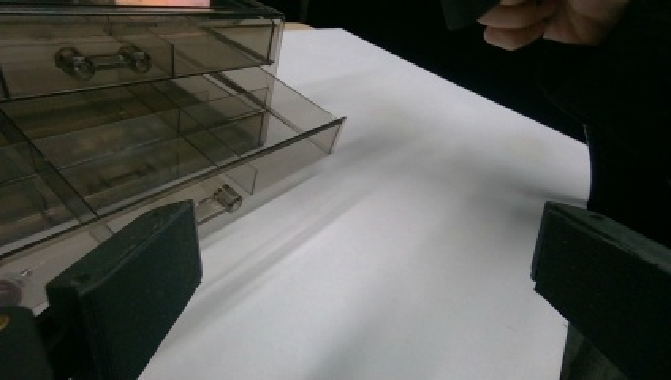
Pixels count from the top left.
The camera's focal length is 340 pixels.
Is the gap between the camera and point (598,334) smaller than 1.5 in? no
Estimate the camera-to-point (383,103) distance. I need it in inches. 16.7 in
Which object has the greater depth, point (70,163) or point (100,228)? point (70,163)
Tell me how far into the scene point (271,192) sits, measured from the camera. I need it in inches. 9.9 in
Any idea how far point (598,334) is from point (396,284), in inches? 5.8 in
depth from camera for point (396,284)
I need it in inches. 8.4 in
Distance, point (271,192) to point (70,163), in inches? 4.7 in
